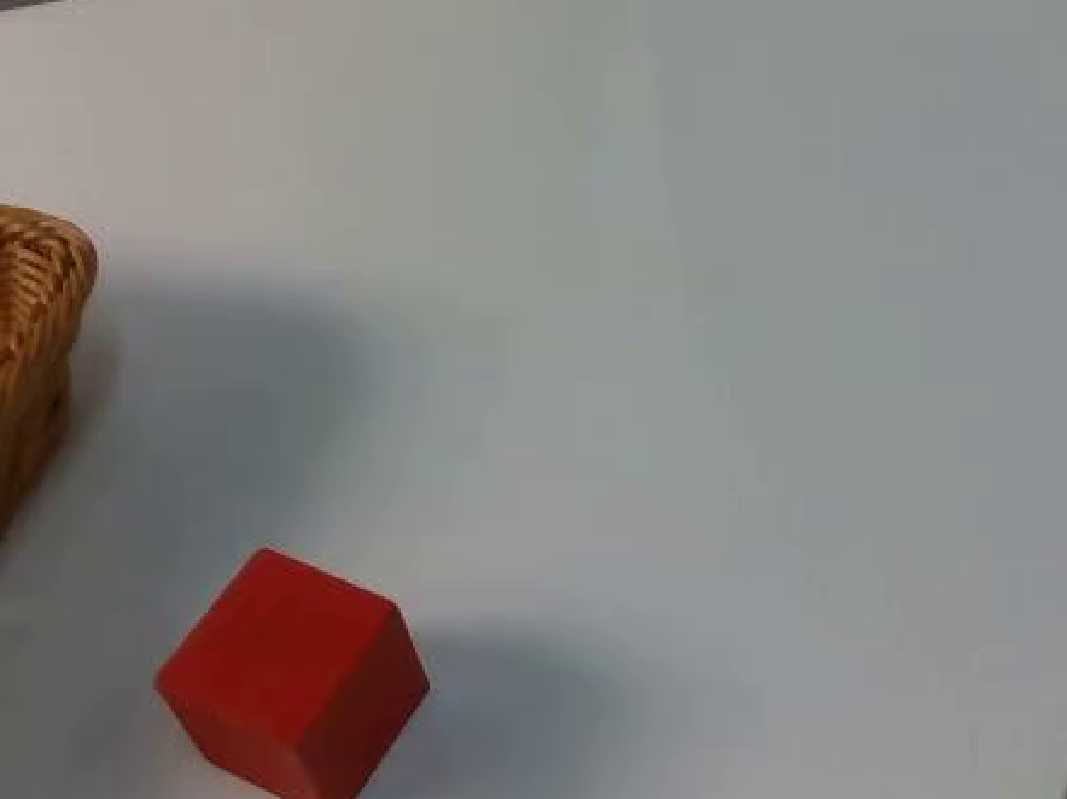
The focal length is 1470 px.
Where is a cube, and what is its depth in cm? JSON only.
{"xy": [293, 679], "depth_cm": 39.3}
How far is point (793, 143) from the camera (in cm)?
58.6
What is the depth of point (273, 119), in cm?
63.8
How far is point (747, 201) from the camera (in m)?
0.568
